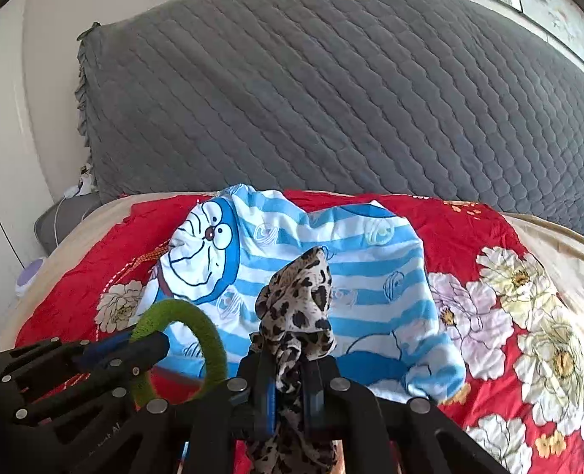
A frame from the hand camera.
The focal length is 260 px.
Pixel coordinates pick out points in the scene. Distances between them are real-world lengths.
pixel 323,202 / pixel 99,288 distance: 16.1 in.
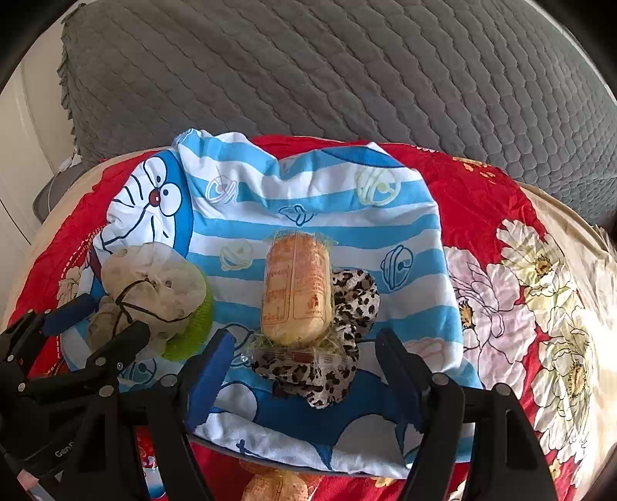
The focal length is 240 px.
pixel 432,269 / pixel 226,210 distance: 7.7 in.
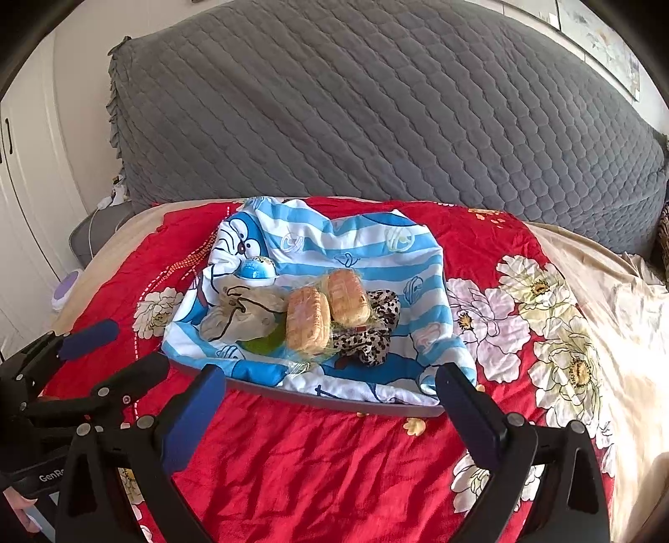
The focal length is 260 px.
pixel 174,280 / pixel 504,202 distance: 28.7 in.
